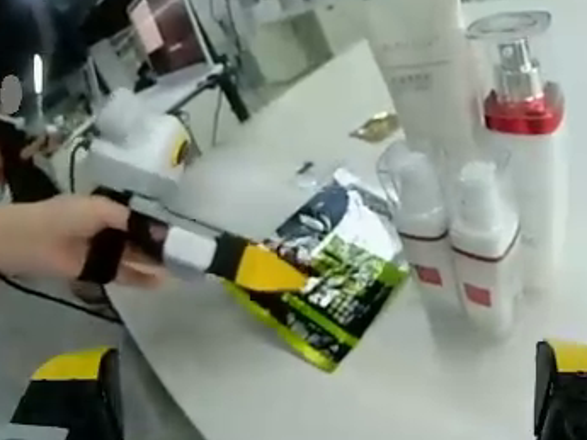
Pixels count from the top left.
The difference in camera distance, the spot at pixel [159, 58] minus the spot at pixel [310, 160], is 33.2cm.
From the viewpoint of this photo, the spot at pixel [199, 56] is 66.2cm away.
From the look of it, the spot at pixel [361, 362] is 22.2cm from the camera.
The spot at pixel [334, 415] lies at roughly 20.1cm from the camera.
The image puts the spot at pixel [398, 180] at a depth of 16.2cm.
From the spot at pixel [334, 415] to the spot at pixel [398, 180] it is 14.8cm.
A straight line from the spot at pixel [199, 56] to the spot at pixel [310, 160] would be 37.7cm long.
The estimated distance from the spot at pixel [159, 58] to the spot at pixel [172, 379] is 79.5cm.
